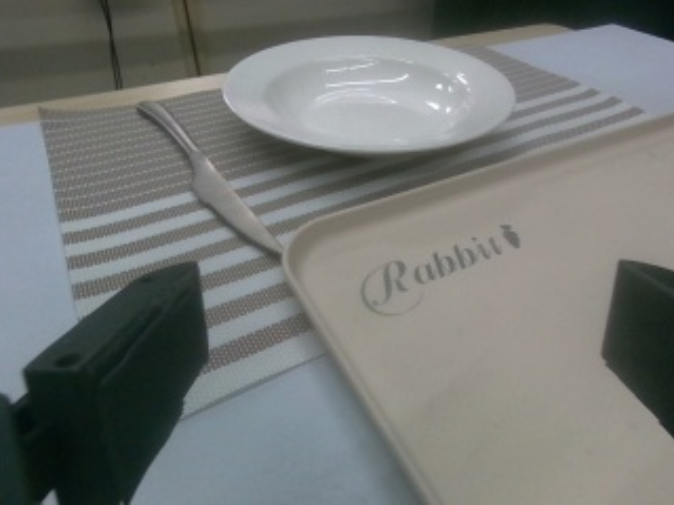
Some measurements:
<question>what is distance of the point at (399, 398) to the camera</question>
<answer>about 17.4 cm</answer>
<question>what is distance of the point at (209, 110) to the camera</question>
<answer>about 37.4 cm</answer>
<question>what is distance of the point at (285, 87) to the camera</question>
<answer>about 36.0 cm</answer>
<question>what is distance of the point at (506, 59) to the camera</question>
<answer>about 46.9 cm</answer>
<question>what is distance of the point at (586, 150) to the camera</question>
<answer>about 31.3 cm</answer>
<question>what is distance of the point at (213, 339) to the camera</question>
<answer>about 19.8 cm</answer>
